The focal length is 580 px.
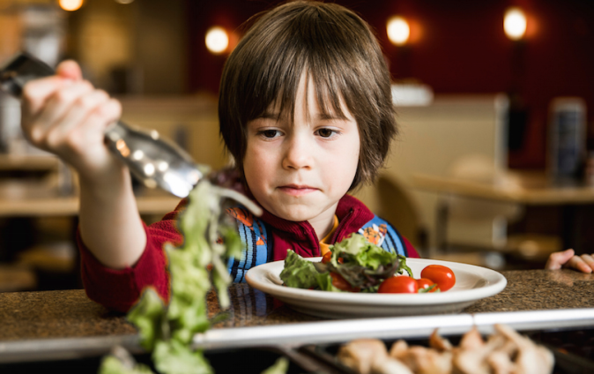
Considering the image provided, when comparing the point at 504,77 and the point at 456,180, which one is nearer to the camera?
the point at 456,180

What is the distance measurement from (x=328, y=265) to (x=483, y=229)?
568 cm

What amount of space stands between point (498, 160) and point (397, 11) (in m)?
5.06

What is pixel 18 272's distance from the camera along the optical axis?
2990 millimetres

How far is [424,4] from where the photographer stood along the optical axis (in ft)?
33.1

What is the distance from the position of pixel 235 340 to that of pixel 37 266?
335 cm

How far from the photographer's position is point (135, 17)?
36.8 ft

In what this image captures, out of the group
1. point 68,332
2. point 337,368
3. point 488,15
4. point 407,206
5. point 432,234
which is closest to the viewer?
point 337,368

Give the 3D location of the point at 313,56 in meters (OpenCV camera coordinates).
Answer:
(0.03, -0.25, 1.12)

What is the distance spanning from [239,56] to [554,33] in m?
10.1

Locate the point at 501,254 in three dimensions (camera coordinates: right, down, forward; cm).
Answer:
(154, 51, 438)

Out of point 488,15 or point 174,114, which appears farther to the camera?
point 488,15

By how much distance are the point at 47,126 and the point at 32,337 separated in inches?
10.0

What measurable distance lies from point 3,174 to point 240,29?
5.15m

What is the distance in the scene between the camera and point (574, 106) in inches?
148

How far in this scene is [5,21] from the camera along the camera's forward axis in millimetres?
10422

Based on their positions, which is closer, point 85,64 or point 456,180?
point 456,180

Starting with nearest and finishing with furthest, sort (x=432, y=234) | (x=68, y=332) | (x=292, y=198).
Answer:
(x=68, y=332), (x=292, y=198), (x=432, y=234)

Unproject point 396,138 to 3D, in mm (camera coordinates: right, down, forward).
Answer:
(264, -128, 1539)

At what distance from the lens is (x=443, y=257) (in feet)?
13.0

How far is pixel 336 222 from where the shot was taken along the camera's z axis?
1.35 m

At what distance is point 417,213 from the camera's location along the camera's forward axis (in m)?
4.09

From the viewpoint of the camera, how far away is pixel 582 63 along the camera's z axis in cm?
989
